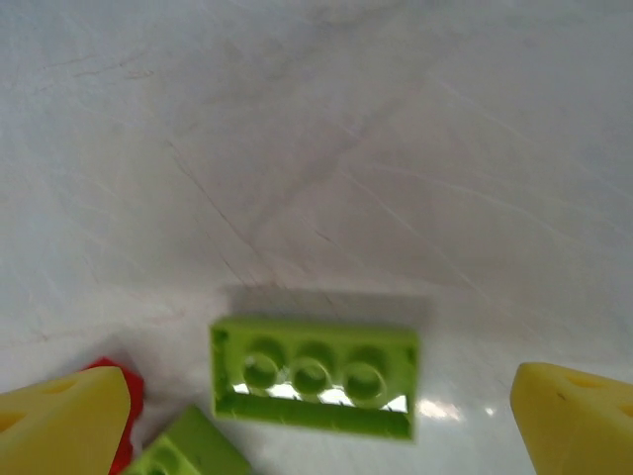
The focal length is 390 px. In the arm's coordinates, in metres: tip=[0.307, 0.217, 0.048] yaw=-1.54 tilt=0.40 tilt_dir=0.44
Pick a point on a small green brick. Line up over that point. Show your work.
Small green brick: pixel (192, 447)
Spot straight below the gripper: (332, 346)
Error right in the image ≈ -0.046 m
Error up in the image ≈ -0.037 m
Image right, in the arm's axes = (cos(yaw), sin(yaw)) = (cos(-1.54), sin(-1.54)) = (0.031, -1.000)
Image up, in the arm's axes = (-sin(yaw), cos(yaw)) = (1.000, 0.031)
Move = error right · image right + error up · image up = -0.046 · (0.031, -1.000) + (-0.037) · (1.000, 0.031) = (-0.038, 0.045) m
Goal = tip + move = (0.307, 0.217) + (-0.038, 0.045) = (0.269, 0.262) m
Distance to move = √((-0.038)² + 0.045²) = 0.059 m
Lined up to begin with (within 0.02 m)? 0.059 ≥ 0.02, so no
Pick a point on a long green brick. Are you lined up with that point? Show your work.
Long green brick: pixel (334, 376)
Spot straight below the gripper: (332, 346)
Error right in the image ≈ 0.001 m
Error up in the image ≈ -0.010 m
Image right, in the arm's axes = (cos(yaw), sin(yaw)) = (cos(-1.54), sin(-1.54)) = (0.031, -1.000)
Image up, in the arm's axes = (-sin(yaw), cos(yaw)) = (1.000, 0.031)
Move = error right · image right + error up · image up = 0.001 · (0.031, -1.000) + (-0.010) · (1.000, 0.031) = (-0.010, -0.001) m
Goal = tip + move = (0.307, 0.217) + (-0.010, -0.001) = (0.297, 0.216) m
Distance to move = √((-0.010)² + (-0.001)²) = 0.010 m
Lined up (within 0.02 m)? 0.010 < 0.02, so yes
